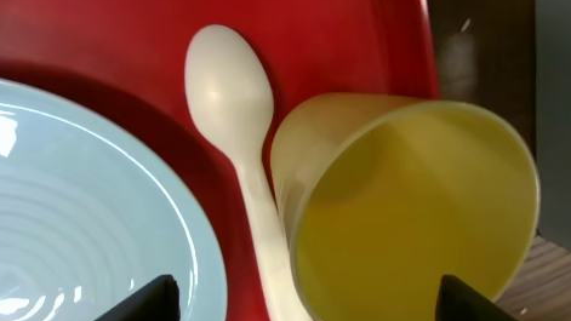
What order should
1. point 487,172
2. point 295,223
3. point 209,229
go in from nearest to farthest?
point 295,223
point 487,172
point 209,229

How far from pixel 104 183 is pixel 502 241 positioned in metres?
0.15

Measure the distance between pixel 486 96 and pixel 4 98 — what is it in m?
0.21

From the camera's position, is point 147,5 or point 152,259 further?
point 152,259

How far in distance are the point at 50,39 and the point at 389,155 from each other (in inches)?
5.41

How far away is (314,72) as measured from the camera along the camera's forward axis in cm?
17.0

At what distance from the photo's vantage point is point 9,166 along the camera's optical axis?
156 millimetres

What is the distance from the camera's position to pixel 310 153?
0.11 meters

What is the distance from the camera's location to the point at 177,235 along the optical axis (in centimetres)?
17.4

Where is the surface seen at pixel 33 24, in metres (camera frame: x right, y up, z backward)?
(-0.089, 0.048, -0.144)

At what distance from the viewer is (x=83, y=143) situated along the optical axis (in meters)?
0.15

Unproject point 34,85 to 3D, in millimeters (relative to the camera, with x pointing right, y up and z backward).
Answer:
(-92, 28, -150)

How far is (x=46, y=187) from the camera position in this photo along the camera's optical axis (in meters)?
0.16

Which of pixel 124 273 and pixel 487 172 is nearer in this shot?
pixel 487 172

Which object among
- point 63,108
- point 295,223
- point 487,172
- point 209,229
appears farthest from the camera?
point 209,229

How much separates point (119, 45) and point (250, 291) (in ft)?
0.41

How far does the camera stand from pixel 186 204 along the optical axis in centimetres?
16.1

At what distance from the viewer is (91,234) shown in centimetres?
17.2

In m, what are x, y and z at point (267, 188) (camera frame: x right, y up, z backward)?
(-0.008, -0.013, -0.179)

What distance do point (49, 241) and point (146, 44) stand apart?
0.09 metres

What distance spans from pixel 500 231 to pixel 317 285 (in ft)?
0.20

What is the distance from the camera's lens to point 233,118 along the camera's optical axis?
0.16 meters

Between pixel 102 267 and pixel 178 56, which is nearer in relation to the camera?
pixel 178 56
